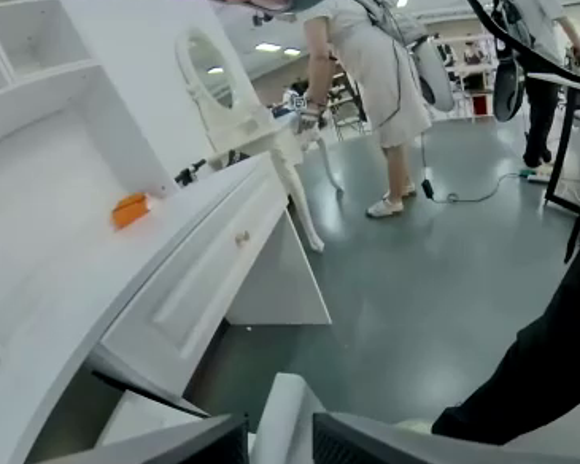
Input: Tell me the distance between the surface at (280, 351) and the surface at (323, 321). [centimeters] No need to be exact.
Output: Approximately 23 centimeters.
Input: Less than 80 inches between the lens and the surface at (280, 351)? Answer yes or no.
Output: Yes.
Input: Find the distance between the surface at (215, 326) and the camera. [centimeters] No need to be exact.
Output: Approximately 35 centimeters.
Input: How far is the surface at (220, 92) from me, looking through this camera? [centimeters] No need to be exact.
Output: Approximately 154 centimeters.
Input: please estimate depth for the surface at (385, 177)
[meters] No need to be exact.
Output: Approximately 2.09 meters.
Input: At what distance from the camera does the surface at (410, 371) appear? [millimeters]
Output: Approximately 681 millimeters.
